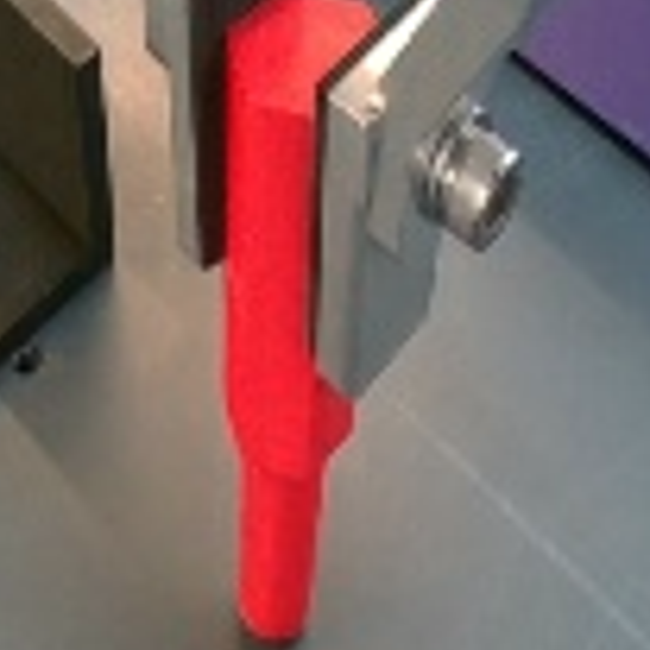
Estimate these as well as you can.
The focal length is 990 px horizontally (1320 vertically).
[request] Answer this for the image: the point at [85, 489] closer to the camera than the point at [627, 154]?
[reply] Yep
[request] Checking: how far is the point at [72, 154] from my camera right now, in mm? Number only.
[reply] 222
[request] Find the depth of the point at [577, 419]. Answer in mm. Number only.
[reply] 236
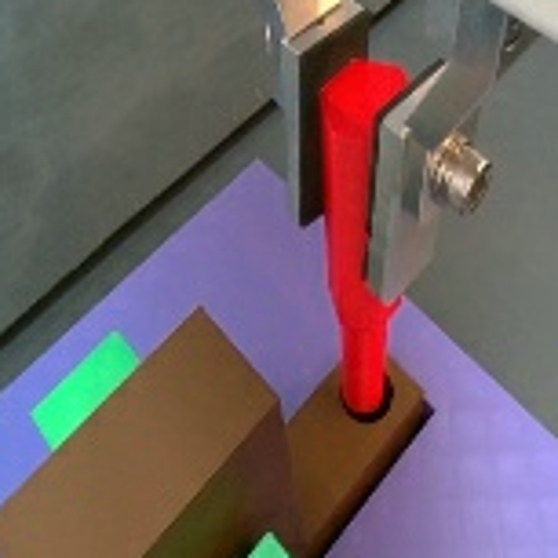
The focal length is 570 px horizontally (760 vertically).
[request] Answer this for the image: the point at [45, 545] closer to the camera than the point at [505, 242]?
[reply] Yep
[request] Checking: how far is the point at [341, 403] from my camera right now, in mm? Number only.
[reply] 205
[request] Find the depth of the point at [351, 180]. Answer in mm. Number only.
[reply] 134
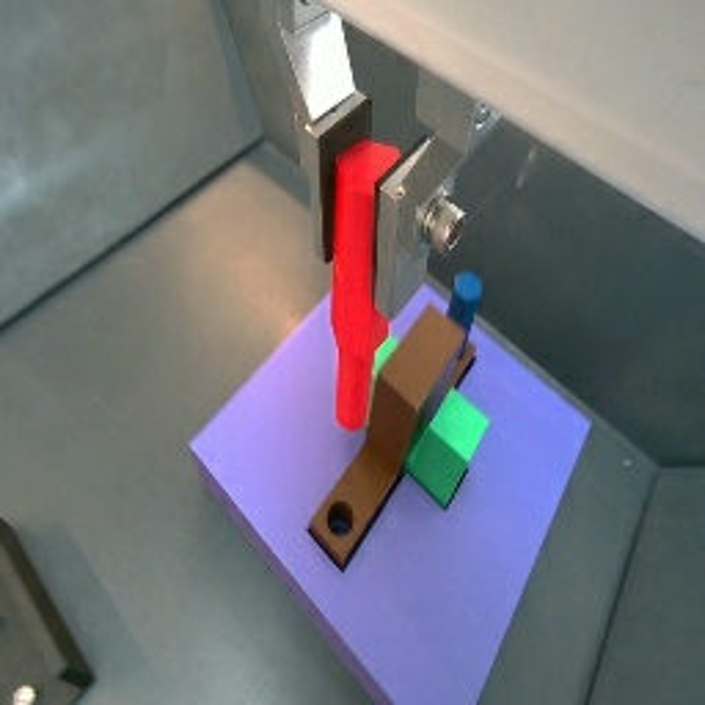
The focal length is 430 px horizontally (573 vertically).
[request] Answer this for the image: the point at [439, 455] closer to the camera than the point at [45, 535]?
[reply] Yep
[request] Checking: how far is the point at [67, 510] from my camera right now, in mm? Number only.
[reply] 342
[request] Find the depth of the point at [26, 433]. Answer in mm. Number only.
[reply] 368
